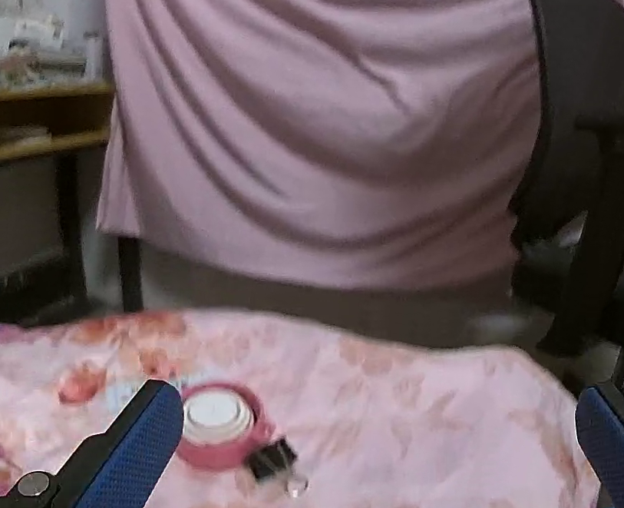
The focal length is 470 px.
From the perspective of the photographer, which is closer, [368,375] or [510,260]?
[368,375]

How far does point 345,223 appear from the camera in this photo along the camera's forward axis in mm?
1052

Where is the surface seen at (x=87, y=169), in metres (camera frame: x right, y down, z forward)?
(-0.734, -0.266, 1.396)

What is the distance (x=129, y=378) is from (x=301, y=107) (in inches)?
32.49

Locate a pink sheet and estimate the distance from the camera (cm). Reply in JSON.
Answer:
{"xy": [378, 73], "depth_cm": 94.7}

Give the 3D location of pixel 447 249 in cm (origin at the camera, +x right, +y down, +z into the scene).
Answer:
(29.3, -1.0, 99.9)

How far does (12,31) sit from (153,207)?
2.390 ft

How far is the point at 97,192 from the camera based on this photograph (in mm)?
1401

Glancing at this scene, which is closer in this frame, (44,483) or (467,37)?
(44,483)

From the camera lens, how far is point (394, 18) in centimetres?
90.2

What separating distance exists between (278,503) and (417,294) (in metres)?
0.936

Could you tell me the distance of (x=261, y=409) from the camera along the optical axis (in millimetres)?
256

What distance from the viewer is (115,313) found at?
1.456m

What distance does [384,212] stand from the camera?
102.2cm

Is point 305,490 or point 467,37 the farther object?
point 467,37

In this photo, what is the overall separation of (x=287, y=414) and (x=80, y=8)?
4.943 ft

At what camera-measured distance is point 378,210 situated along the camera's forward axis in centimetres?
102.6

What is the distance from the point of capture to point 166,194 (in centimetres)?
115.6

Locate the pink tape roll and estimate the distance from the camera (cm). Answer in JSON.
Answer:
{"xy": [217, 426], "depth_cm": 24.0}
